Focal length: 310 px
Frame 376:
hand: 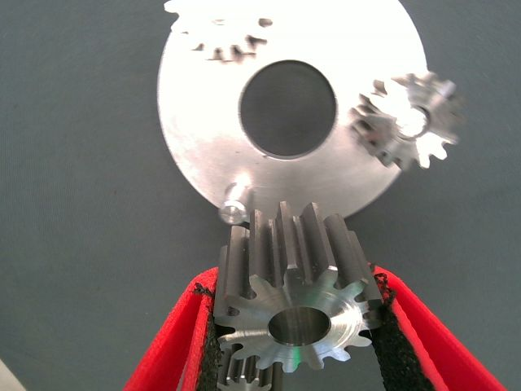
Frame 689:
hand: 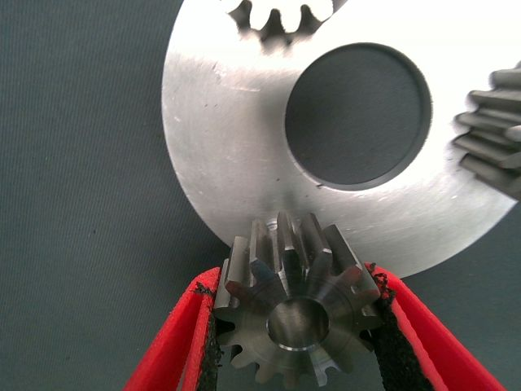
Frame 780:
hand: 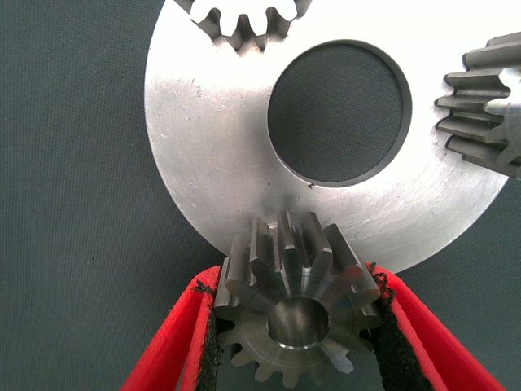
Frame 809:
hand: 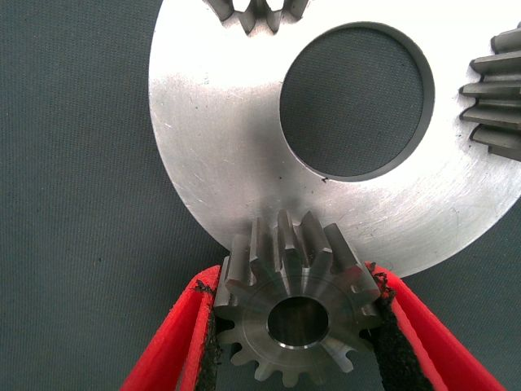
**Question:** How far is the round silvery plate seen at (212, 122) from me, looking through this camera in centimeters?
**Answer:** 10.4

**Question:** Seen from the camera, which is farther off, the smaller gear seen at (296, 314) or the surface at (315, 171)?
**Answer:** surface at (315, 171)

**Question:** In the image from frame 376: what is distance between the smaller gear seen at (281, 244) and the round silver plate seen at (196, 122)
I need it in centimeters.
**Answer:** 11.0

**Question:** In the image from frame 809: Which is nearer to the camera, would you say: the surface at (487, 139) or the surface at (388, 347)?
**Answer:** surface at (388, 347)

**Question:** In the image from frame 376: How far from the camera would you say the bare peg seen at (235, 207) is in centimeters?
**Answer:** 16.0

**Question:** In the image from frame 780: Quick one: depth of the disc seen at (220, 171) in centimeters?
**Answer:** 11.5

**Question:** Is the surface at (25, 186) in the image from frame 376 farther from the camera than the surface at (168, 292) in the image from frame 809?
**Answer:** Yes.

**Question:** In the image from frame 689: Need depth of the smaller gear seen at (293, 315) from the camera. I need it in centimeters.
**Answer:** 8.2

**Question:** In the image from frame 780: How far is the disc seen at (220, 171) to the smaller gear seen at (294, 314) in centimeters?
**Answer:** 5.7

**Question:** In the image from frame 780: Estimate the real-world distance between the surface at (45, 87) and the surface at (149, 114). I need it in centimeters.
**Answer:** 4.2

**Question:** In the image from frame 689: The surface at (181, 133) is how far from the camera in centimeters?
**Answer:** 11.2

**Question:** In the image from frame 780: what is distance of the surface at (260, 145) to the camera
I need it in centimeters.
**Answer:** 11.3

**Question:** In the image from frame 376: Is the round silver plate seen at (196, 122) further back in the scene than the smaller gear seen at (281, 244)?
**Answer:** Yes.

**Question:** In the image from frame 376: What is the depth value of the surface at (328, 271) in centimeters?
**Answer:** 7.0

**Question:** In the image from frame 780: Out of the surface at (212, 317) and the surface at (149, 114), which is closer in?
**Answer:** surface at (212, 317)

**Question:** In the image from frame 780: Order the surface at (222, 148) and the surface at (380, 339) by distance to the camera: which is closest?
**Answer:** surface at (380, 339)

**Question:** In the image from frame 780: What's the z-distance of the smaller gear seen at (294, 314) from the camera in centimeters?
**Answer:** 8.1

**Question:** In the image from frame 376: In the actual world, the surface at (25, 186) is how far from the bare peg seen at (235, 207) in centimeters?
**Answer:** 14.3

